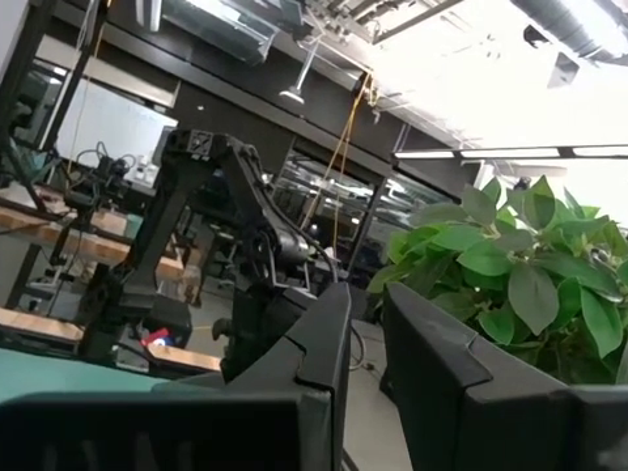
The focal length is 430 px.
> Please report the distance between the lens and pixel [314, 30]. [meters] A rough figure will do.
4.0
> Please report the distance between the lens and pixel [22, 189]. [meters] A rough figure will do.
1.7
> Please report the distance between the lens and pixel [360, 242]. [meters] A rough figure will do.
5.1
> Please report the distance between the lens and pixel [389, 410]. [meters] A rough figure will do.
3.3
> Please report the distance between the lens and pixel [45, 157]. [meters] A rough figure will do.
1.8
